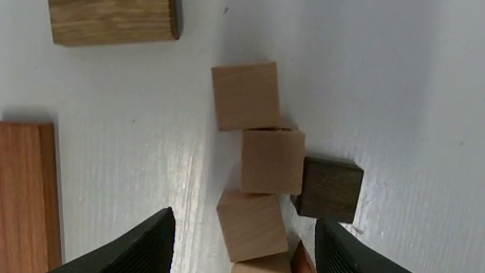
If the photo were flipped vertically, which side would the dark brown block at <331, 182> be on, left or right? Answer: right
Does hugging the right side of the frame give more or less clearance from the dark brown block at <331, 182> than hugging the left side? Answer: less
